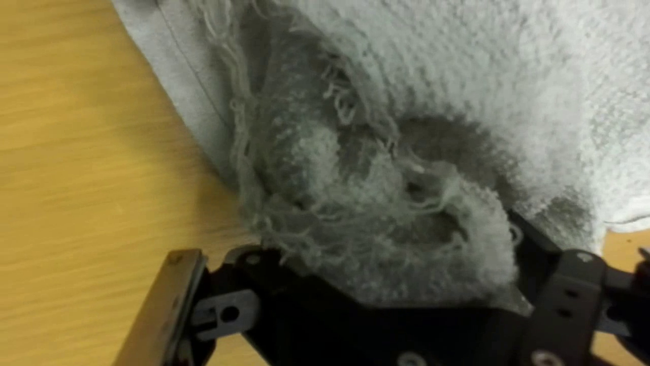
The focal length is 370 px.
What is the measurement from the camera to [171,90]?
0.491 feet

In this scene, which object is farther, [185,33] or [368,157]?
[185,33]

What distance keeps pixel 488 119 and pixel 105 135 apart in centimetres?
14.7

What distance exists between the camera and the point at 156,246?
0.17 m

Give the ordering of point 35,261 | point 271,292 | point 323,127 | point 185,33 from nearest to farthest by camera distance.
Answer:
point 271,292, point 323,127, point 185,33, point 35,261

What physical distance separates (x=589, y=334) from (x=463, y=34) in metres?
0.08

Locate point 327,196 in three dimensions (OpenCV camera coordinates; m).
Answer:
(0.001, 0.004, 0.114)

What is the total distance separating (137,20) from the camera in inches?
5.55

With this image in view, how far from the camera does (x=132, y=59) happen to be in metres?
0.15

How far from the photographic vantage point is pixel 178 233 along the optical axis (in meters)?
0.17

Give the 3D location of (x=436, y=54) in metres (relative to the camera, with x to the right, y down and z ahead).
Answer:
(0.032, -0.037, 0.106)

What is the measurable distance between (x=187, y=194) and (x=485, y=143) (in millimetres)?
124

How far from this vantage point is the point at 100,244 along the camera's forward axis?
0.17 metres

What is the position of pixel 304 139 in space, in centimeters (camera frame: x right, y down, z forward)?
(-0.6, -1.4, 11.7)

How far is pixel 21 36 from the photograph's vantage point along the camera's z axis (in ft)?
0.46

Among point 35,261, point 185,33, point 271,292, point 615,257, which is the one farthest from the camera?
point 615,257

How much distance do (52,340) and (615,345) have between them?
1.013 ft

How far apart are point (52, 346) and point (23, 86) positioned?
124 mm

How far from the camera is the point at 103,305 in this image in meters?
0.18

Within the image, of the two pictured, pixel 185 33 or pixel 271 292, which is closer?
pixel 271 292

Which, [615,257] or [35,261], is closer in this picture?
[35,261]

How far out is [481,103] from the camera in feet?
0.36

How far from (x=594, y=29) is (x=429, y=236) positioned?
3.98 inches
